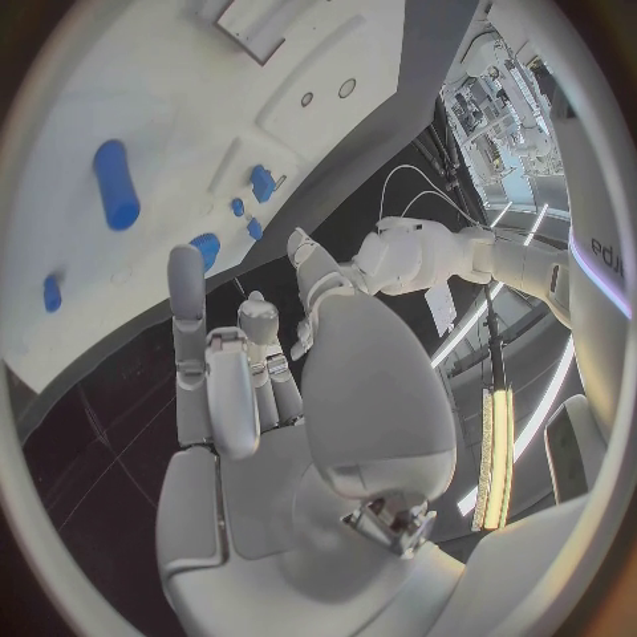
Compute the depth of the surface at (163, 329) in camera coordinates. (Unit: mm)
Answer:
Roughly 613 mm
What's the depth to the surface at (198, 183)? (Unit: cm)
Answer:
Roughly 11.7 cm
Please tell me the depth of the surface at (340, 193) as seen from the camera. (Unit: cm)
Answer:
Roughly 49.1 cm
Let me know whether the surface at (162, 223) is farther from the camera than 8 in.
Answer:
No
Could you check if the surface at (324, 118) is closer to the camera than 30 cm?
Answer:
Yes
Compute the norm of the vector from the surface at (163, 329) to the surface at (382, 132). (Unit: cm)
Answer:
Roughly 91.7 cm
